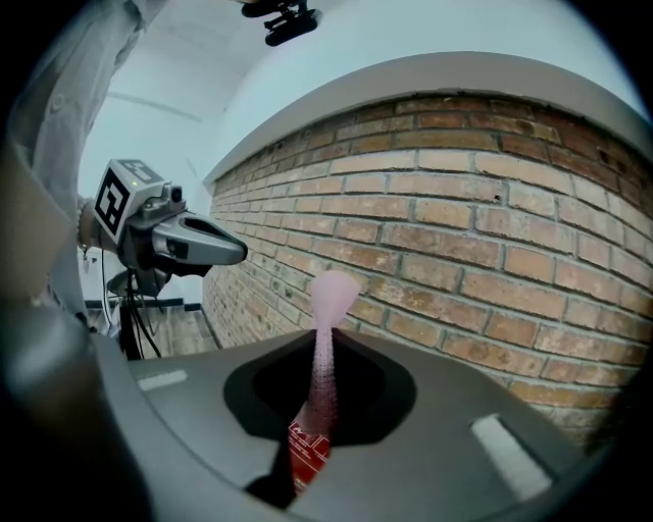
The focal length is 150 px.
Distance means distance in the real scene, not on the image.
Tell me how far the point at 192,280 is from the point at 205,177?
111.6 centimetres

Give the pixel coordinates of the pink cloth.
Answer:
[324, 335]

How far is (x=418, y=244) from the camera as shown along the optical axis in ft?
0.900

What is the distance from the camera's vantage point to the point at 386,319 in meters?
0.304

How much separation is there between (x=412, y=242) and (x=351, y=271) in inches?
5.98

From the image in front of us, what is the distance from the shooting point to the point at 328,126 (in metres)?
0.429

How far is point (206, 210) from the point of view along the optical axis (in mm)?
1386

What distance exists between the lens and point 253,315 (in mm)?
643

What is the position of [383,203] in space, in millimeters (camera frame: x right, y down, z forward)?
(124, -118, 322)

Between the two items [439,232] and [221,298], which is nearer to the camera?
[439,232]

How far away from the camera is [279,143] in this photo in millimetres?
608

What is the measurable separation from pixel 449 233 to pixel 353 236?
205 millimetres

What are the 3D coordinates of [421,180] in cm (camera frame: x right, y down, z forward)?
(19.6, -15.6, 27.1)

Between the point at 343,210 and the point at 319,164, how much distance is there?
193 millimetres

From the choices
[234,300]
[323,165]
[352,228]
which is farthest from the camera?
[234,300]

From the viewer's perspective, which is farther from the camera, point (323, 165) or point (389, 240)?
point (323, 165)

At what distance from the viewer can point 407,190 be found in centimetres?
29.0

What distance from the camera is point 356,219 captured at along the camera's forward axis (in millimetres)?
363
